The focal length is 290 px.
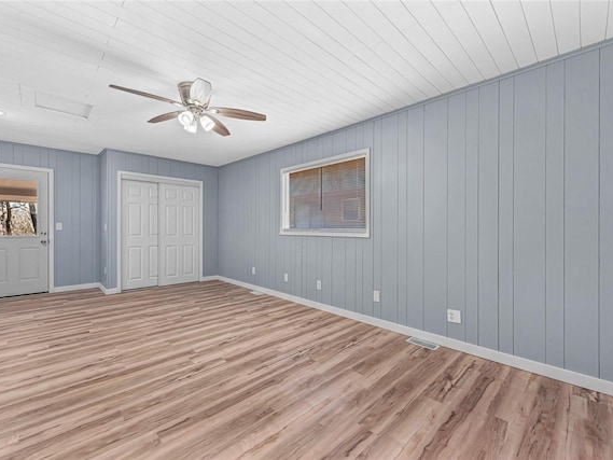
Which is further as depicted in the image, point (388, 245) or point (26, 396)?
point (388, 245)

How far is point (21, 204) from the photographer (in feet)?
15.5

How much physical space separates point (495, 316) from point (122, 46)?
12.4 feet

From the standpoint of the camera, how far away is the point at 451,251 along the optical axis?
9.53 ft

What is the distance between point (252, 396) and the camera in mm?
2029

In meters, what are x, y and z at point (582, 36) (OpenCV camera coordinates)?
(1.94, -1.36, 2.06)

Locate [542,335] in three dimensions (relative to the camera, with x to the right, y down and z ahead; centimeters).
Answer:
(192, 86, 238)

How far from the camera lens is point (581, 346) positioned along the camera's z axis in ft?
7.28

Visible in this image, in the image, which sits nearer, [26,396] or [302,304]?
[26,396]

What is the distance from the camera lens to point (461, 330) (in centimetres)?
283

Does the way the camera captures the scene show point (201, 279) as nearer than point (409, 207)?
No

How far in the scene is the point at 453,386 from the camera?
86.3 inches

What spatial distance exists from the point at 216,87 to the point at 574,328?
3654 mm

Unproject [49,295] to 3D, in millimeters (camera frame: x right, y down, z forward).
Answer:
(-4254, 1086, 4779)

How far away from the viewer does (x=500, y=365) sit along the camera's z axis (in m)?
2.52

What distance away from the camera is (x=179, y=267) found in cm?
594

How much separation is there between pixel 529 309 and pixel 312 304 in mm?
2601

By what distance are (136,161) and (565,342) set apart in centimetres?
633

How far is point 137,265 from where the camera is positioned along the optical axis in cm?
539

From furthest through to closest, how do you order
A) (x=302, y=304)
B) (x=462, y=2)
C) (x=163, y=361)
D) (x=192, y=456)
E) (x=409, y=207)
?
(x=302, y=304) → (x=409, y=207) → (x=163, y=361) → (x=462, y=2) → (x=192, y=456)

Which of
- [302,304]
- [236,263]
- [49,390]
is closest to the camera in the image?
[49,390]

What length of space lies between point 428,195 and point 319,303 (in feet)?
6.98

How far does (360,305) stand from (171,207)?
14.0 feet
